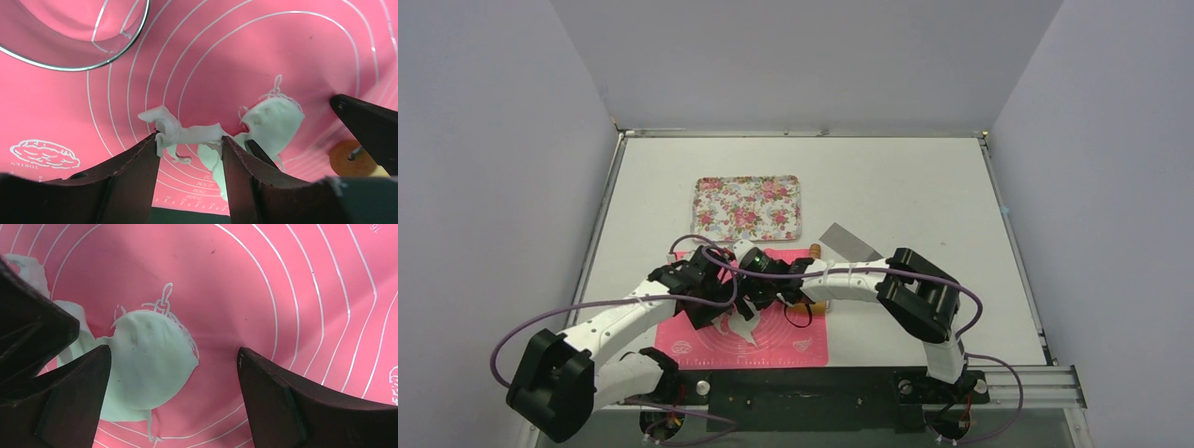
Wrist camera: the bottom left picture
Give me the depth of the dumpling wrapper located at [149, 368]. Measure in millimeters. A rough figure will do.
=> 159 millimetres.
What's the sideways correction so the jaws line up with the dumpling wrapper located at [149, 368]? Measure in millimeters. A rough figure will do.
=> Left: 15 millimetres.
